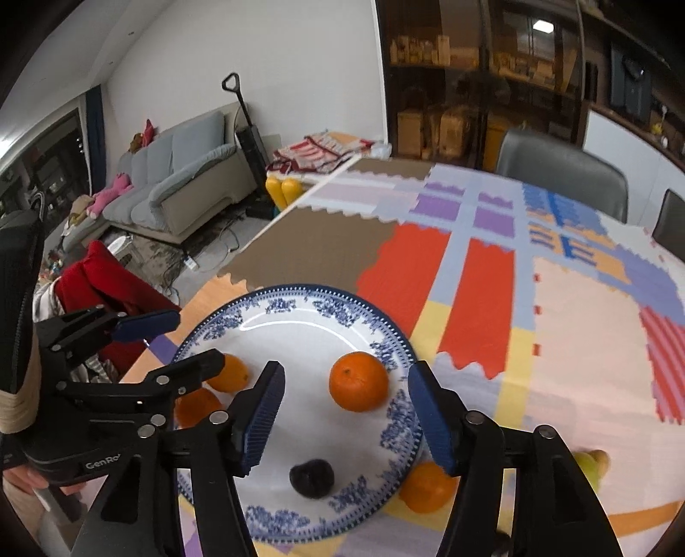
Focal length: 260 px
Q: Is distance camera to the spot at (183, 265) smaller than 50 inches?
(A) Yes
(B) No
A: B
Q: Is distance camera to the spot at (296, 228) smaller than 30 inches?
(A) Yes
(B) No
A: A
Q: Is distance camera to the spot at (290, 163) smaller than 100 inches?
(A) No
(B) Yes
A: B
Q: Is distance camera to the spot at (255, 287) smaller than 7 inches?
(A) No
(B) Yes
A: A
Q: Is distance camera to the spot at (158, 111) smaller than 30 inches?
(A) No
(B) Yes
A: A
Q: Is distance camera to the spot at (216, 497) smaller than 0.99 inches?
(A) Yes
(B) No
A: B
